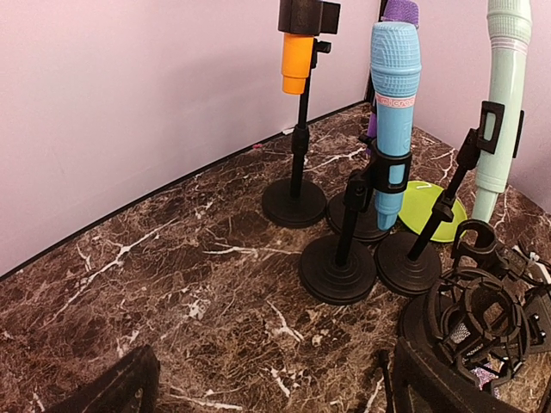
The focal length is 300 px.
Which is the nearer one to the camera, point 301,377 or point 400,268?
point 301,377

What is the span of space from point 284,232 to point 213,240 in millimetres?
110

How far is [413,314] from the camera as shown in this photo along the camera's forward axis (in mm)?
336

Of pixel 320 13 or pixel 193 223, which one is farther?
pixel 193 223

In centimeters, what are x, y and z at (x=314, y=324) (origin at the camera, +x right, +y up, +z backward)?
(5.9, -14.8, -35.1)

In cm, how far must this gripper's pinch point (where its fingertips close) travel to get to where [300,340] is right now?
27.0

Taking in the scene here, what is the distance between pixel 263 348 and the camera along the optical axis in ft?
1.079

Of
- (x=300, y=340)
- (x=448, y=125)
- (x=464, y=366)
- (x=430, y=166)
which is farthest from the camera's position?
(x=448, y=125)

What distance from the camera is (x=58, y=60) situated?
30.3cm

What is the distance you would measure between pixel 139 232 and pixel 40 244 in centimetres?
21.3

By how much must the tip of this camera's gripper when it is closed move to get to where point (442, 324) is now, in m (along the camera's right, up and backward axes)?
(0.113, -0.024, -0.070)

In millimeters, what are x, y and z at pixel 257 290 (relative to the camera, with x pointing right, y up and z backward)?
(-14, -111, -387)

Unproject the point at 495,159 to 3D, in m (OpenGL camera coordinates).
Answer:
(0.202, 0.043, -0.206)

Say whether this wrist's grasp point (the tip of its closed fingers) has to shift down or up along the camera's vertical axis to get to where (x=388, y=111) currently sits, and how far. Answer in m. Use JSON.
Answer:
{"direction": "up", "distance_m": 0.138}

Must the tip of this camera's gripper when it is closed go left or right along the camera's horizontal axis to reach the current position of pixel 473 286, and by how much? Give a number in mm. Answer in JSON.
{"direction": "right", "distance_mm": 140}

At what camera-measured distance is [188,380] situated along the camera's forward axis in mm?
296

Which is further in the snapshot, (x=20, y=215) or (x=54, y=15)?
(x=20, y=215)

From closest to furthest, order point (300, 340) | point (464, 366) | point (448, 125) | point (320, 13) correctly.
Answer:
point (464, 366), point (320, 13), point (300, 340), point (448, 125)

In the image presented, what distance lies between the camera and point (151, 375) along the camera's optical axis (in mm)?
86

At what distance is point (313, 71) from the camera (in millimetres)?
646

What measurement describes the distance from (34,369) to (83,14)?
0.493 metres

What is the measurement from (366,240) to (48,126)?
1.683 ft

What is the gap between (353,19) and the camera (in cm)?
62.4

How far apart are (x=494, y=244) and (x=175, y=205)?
0.467 metres

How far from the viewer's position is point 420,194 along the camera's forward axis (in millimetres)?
514

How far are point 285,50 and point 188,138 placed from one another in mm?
304

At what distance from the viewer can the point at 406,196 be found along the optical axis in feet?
1.659
